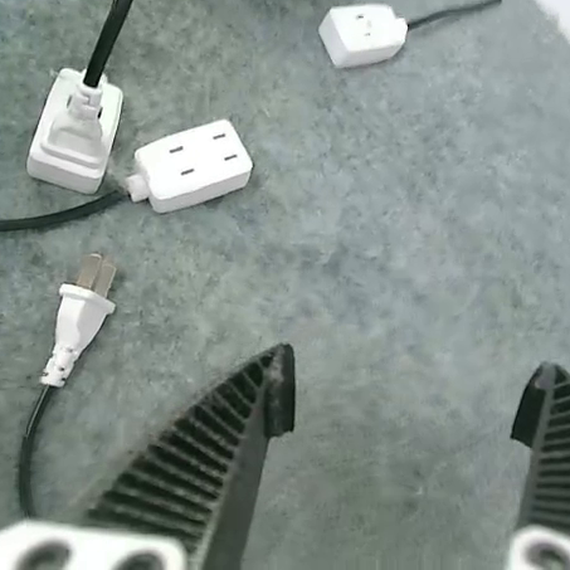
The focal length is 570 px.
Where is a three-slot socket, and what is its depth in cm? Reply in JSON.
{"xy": [190, 164], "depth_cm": 25.9}
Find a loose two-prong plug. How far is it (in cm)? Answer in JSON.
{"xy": [79, 320], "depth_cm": 22.1}
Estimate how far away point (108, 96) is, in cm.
25.4
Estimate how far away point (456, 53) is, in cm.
40.4
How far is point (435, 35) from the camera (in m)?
0.400
